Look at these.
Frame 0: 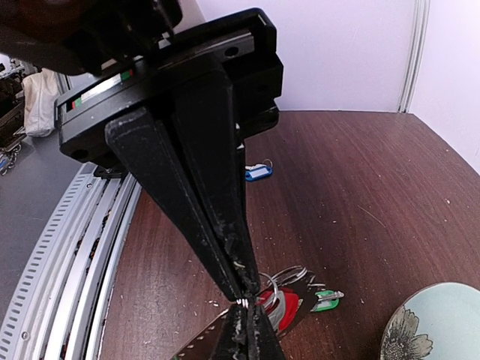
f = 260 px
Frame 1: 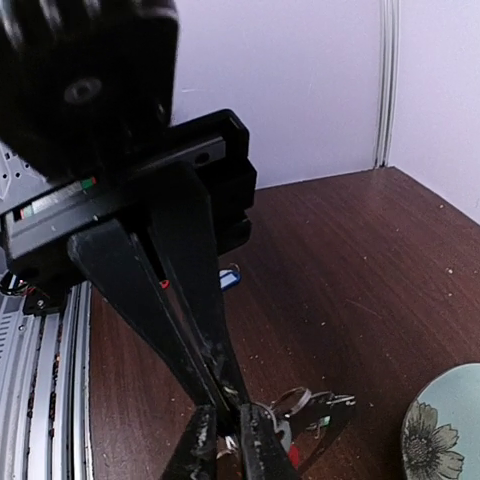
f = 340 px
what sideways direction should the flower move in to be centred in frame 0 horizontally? Left.
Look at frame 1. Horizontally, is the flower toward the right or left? Right.
